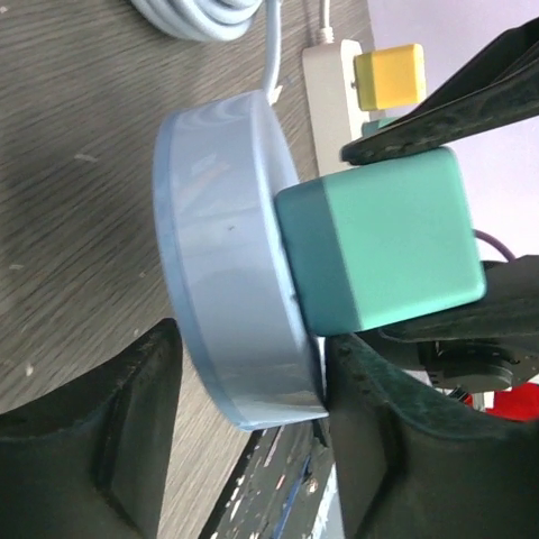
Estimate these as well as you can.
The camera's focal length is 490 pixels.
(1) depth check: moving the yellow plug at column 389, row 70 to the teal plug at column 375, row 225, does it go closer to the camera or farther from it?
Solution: Closer
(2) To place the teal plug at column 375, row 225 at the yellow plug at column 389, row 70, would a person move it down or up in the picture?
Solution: Up
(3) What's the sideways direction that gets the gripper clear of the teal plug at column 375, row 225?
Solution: Left
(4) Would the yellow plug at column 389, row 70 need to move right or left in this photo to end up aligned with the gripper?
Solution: Left
